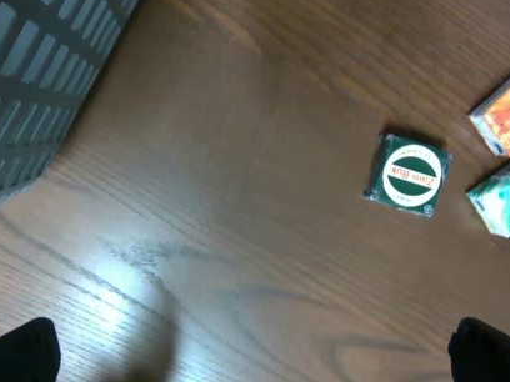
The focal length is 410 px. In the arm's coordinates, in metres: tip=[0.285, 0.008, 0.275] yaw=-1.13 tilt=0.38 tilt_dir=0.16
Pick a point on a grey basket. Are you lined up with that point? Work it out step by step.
Grey basket: at (8, 44)
Where the gripper would land: (216, 207)
Error right in the image ≈ -0.091 m
Error up in the image ≈ 0.091 m
Image right, in the arm's axes = (cos(yaw), sin(yaw)) = (cos(-1.13), sin(-1.13)) = (0.427, -0.904)
Image up, in the arm's axes = (-sin(yaw), cos(yaw)) = (0.904, 0.427)
Move = error right × image right + error up × image up = -0.091 × (0.427, -0.904) + 0.091 × (0.904, 0.427) = (0.043, 0.121) m
New position = tip + move = (0.285, 0.008) + (0.043, 0.121) = (0.328, 0.129) m
Length of the move = √(0.043² + 0.121²) = 0.128 m
Lined up (within 0.02 m)? 0.128 ≥ 0.02, so no
